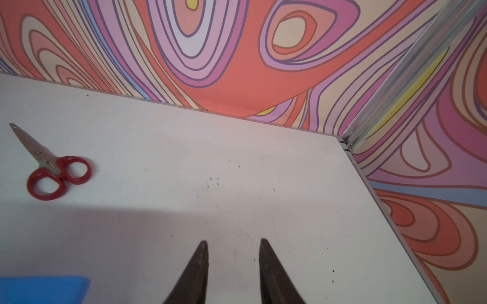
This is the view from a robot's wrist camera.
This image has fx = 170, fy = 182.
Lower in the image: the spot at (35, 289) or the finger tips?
the spot at (35, 289)
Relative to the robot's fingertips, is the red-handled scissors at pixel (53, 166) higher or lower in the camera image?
higher
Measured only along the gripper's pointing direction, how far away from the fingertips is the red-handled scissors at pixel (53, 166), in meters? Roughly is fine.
about 0.14 meters
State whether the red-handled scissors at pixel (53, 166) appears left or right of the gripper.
left
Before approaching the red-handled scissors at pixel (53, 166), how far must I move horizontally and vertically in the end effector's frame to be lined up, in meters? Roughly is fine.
0.26 meters to the left, then 0.04 meters down
